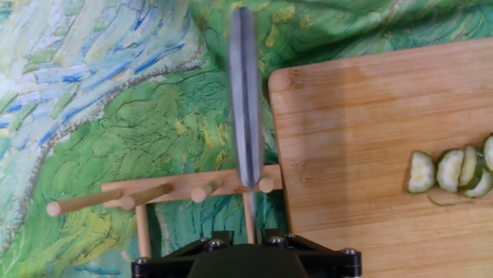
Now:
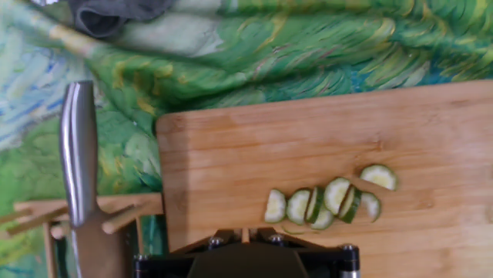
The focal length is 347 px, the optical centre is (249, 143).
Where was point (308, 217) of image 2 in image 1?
[465, 182]
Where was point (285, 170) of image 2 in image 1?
[428, 128]
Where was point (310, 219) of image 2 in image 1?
[468, 185]
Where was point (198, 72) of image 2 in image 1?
[321, 17]
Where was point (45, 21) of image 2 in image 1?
out of view
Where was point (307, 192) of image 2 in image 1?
[461, 153]
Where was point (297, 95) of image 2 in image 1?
[430, 43]
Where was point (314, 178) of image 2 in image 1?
[464, 137]
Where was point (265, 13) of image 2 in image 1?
out of view
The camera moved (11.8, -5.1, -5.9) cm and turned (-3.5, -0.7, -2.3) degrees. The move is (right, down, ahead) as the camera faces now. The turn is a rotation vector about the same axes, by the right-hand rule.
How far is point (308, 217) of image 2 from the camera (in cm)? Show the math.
In image 1: (465, 182)
Lens distortion: small
Corrected for the turn = (465, 182) rotated by (3.5, 0.7, 2.3) degrees = (468, 170)
Disparity in x = 468 - 308 = 160 px
Pixels from centre = 468 - 249 = 219 px
Depth = (focal length × move right - pixels from centre × move ahead) / disparity = (347 × 11.8 - 219 × (-5.9)) / 160 = (4094.6 - (-1292.1)) / 160 = 5386.7 / 160 = 33.7 cm
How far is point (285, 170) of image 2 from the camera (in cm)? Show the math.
In image 1: (428, 128)
Lens distortion: small
Corrected for the turn = (428, 128) rotated by (3.5, 0.7, 2.3) degrees = (435, 114)
Disparity in x = 435 - 285 = 150 px
Pixels from centre = 435 - 249 = 186 px
Depth = (focal length × move right - pixels from centre × move ahead) / disparity = (347 × 11.8 - 186 × (-5.9)) / 150 = (4094.6 - (-1097.4)) / 150 = 5192 / 150 = 34.6 cm
